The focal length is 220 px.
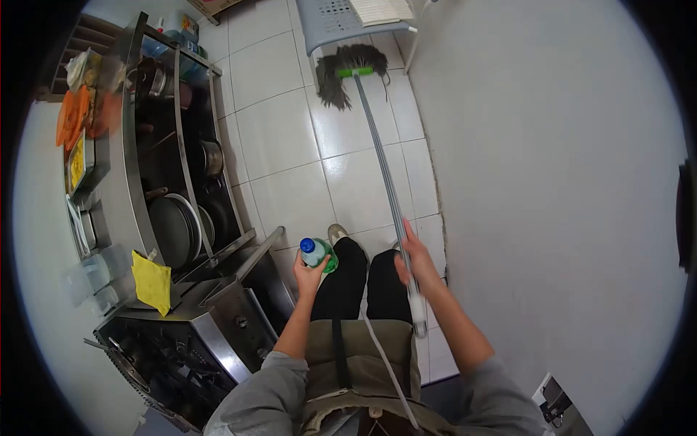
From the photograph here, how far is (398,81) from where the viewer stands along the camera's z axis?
38.01 inches

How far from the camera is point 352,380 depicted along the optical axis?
0.370 metres

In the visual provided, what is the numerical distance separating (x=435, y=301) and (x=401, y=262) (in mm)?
101

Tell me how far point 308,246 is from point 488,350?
0.432 m

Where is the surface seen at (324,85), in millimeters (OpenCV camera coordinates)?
(-140, -634, 939)

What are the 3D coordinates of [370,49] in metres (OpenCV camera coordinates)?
(0.085, -0.850, 0.901)

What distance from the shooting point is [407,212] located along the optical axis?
1129 mm

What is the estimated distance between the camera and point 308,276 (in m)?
0.524

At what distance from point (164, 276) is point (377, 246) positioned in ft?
3.128

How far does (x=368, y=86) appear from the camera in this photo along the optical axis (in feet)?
3.176

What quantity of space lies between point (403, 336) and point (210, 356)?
518 millimetres

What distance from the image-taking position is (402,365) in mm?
441

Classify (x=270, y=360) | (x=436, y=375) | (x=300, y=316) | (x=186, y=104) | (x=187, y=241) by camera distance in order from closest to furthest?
(x=270, y=360) → (x=300, y=316) → (x=187, y=241) → (x=186, y=104) → (x=436, y=375)

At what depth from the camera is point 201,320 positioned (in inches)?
14.46

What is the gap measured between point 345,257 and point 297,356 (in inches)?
24.46

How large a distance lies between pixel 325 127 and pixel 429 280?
2.937ft

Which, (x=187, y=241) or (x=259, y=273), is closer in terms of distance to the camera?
(x=187, y=241)

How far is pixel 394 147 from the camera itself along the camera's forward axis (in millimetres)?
1062

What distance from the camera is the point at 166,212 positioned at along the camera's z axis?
0.582 m

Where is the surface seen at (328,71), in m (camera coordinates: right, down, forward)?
(-0.125, -0.713, 0.929)

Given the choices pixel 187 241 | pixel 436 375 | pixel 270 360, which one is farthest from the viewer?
pixel 436 375

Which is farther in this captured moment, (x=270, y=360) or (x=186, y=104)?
(x=186, y=104)
